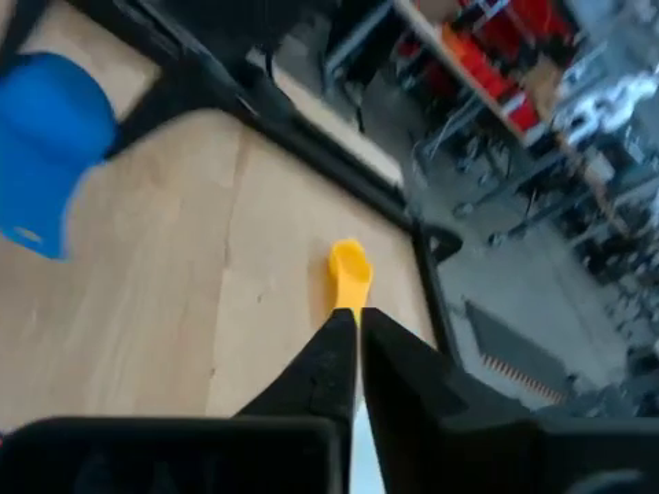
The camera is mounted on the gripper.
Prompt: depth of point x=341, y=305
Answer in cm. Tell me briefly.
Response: Somewhere near 41.2 centimetres.

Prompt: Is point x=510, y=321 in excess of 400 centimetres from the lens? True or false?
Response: False

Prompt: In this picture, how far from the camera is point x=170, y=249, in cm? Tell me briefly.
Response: It's 32.4 centimetres away.

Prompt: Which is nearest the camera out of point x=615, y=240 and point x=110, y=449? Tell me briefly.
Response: Looks like point x=110, y=449.

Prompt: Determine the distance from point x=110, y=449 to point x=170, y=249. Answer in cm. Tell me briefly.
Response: Approximately 30.6 centimetres.

